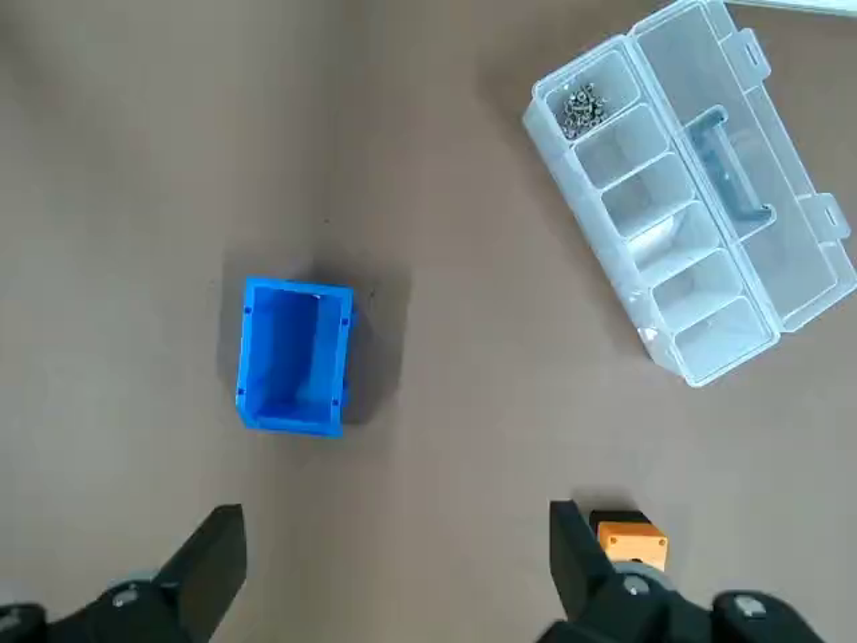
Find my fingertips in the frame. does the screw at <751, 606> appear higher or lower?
Lower.
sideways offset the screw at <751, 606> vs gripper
6.4 centimeters right.
